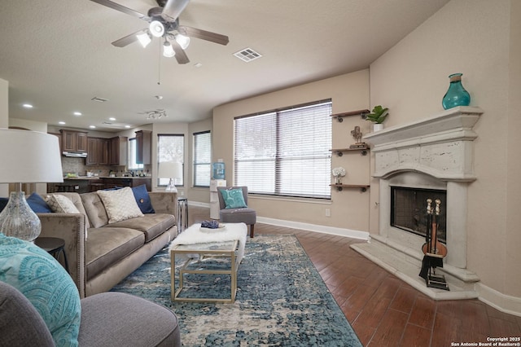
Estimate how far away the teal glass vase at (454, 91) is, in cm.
209.4
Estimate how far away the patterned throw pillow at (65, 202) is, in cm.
207.0
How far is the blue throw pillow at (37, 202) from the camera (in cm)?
195.5
